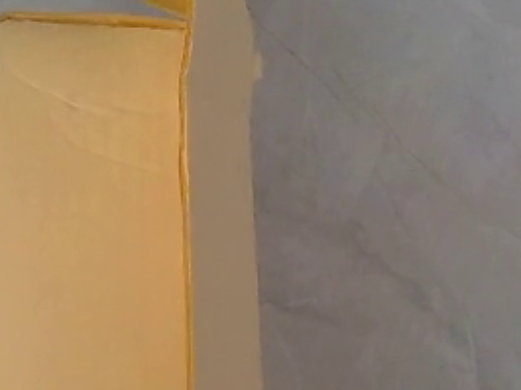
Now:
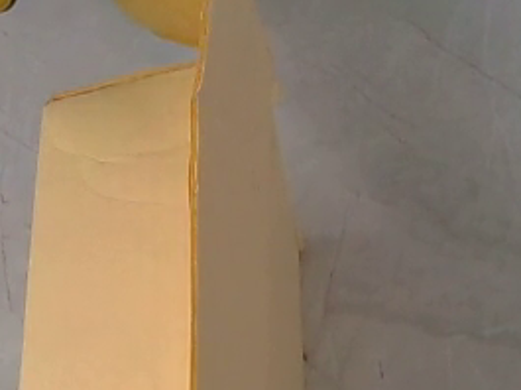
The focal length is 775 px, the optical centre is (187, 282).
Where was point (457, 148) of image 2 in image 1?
[273, 128]
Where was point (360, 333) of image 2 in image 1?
hidden
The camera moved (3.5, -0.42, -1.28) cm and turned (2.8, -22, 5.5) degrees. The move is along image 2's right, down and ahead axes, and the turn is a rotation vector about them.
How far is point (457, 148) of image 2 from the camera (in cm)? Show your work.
Match in image 1: (273, 128)
Lens distortion: small
Corrected for the turn = (273, 128) rotated by (-2.8, 22, -5.5) degrees = (586, 127)
Shift in x = 586 − 457 = 129 px
Pixels from centre = 586 − 187 = 399 px
Depth = (focal length × move right − pixels from centre × move ahead) ÷ shift = (775 × 3.5 − 399 × (-1.28)) ÷ 129 = (2712.5 − (-510.72)) ÷ 129 = 3223.22 ÷ 129 = 25.0 cm
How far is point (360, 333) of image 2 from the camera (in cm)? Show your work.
Match in image 1: hidden, so can't triangulate
Estimated depth ≈ 23.9 cm
